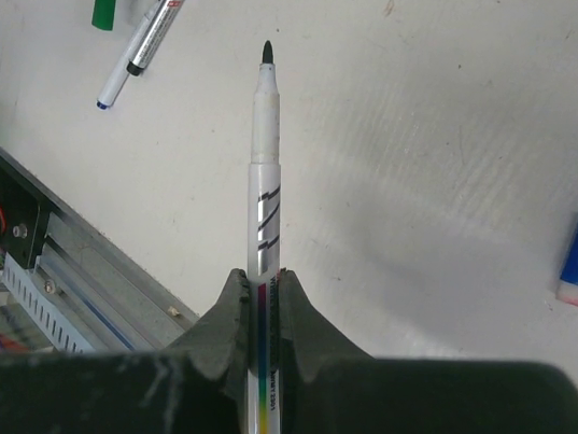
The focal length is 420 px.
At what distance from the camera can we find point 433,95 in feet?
0.580

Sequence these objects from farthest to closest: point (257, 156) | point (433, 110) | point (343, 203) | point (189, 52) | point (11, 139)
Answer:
point (11, 139)
point (189, 52)
point (343, 203)
point (433, 110)
point (257, 156)

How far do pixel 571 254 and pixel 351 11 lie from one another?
0.135 metres

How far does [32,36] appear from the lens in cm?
34.0

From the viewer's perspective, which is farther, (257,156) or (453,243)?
(453,243)

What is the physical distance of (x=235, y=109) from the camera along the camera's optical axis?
9.12 inches

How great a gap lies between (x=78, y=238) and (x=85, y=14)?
167 millimetres

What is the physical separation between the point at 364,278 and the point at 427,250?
0.105ft

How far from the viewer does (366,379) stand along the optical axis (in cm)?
3.3

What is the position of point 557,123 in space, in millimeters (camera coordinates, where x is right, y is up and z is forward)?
(96, 34, 155)

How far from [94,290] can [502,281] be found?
11.01 inches

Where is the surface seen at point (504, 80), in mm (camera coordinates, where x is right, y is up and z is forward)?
(82, 52, 163)

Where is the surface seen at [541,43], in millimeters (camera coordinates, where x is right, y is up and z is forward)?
(91, 63, 156)

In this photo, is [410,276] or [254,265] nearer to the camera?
[254,265]

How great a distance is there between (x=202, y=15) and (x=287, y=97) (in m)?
0.079

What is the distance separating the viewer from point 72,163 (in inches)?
12.51

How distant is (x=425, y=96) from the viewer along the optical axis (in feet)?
0.585

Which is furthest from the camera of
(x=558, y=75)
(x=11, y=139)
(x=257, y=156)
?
(x=11, y=139)

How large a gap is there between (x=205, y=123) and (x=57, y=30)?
0.583ft

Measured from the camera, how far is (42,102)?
13.28 inches

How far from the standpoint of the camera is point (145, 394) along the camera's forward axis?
0.031 metres

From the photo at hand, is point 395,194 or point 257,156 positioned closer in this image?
point 257,156

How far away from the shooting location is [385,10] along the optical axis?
0.186 metres
